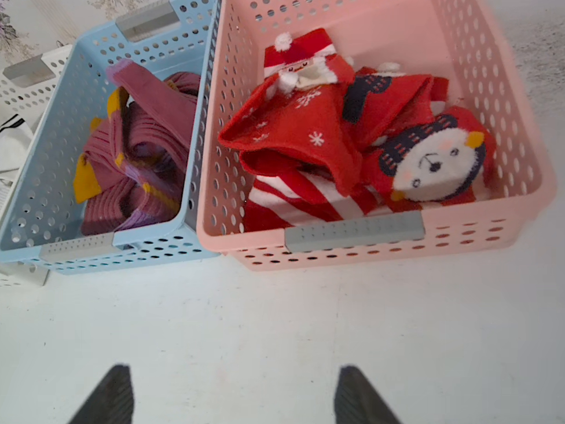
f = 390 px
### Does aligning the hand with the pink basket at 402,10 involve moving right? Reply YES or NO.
YES

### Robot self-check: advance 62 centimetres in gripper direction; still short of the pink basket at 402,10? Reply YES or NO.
NO

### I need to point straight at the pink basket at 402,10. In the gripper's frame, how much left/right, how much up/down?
18.2 centimetres to the right, 4.1 centimetres up

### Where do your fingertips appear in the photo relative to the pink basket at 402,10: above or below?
below

